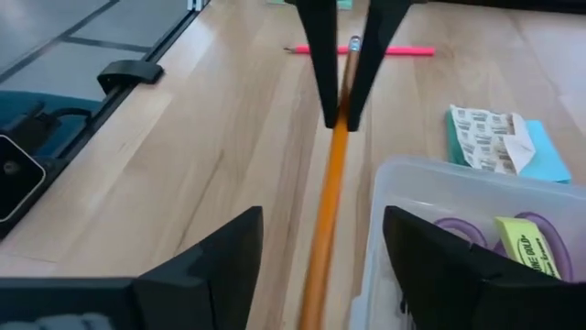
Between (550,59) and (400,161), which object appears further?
(550,59)

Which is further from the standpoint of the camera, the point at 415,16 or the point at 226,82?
the point at 415,16

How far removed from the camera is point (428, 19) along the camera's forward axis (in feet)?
1.30

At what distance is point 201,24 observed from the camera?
0.37 meters

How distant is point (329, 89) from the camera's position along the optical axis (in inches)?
5.19

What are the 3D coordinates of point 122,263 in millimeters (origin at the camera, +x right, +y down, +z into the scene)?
(-104, 59, 178)

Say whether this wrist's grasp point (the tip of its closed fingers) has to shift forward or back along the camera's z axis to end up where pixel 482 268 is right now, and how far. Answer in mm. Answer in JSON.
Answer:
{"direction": "back", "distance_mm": 48}

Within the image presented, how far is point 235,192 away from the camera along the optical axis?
0.21 metres

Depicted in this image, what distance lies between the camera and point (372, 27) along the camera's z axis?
0.12m

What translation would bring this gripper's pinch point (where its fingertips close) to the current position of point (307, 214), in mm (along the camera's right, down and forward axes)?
(-2, 14, 94)

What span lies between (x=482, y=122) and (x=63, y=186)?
13.17 inches

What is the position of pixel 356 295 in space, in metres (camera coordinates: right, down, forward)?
(0.036, 0.074, 0.169)

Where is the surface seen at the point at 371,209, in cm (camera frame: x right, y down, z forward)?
(5.3, 3.0, 20.6)

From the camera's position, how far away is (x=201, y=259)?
0.07 metres

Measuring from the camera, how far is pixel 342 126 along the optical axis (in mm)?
134

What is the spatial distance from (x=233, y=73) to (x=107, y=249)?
0.20 metres

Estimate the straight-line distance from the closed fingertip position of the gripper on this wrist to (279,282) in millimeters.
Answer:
83

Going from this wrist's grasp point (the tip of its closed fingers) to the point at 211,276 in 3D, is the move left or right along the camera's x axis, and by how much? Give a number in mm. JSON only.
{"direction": "left", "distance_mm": 27}

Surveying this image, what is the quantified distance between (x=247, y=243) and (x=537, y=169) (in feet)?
0.77

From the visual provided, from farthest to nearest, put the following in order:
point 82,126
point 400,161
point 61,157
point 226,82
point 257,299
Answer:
point 226,82, point 82,126, point 61,157, point 400,161, point 257,299

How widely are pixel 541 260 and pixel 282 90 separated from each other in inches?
9.15

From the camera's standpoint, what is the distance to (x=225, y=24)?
1.225ft

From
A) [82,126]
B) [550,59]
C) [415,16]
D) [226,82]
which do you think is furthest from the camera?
[415,16]

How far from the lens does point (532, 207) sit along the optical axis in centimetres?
18.6

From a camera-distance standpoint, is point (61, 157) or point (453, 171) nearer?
point (453, 171)

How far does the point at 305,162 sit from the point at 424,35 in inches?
10.31

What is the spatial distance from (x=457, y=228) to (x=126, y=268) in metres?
0.21
